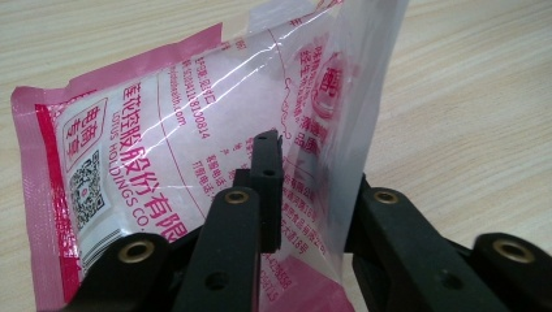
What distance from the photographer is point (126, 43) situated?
0.173 m

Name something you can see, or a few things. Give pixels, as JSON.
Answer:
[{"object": "pouch", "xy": [195, 130]}]

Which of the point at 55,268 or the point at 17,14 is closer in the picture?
the point at 55,268

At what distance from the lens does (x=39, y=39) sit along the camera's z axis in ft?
0.571

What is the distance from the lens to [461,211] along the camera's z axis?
12.5cm

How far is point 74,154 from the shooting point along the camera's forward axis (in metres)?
0.102

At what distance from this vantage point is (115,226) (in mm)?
85

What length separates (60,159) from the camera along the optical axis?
114 millimetres

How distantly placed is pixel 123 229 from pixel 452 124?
156 millimetres

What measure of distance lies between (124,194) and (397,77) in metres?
0.149

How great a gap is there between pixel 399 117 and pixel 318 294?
0.097 metres

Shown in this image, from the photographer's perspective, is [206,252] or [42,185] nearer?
[206,252]

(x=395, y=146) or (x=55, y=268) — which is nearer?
(x=55, y=268)

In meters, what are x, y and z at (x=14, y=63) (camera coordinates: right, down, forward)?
(-0.153, -0.055, 0.165)

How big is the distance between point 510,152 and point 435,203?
5.1 cm

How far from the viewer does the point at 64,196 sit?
0.364 feet

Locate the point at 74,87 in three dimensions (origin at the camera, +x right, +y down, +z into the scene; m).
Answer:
(-0.096, -0.033, 0.134)

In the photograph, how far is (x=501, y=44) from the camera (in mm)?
173
